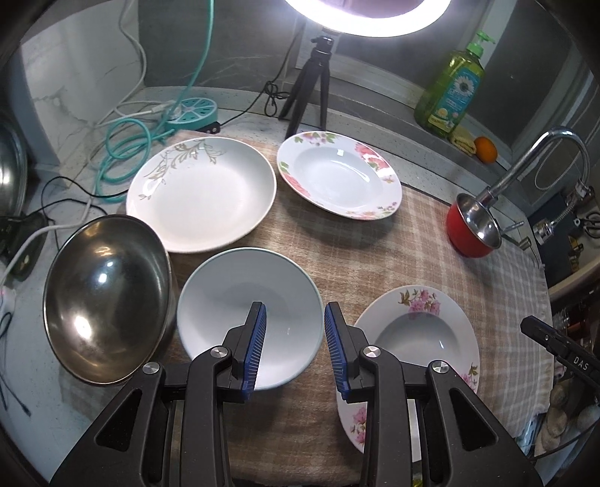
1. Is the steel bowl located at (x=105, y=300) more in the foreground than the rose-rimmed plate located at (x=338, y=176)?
yes
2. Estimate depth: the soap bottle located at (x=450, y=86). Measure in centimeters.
28.4 cm
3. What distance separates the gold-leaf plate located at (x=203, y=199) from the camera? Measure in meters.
0.263 m
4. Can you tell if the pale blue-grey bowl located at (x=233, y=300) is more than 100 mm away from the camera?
yes
